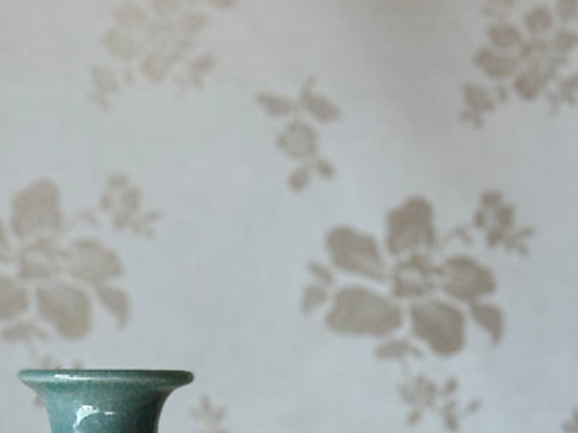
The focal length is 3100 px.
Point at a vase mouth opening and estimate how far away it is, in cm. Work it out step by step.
Pixel: (107, 378)
Edges: (19, 376), (192, 378)
Span in pixels = sqrt((192 - 19)**2 + (378 - 376)**2) = 173 px
True span ~ 6.1 cm
Distance = focal length * true span / span in pixels = 3100 * 6.1 / 173 = 109.3 cm
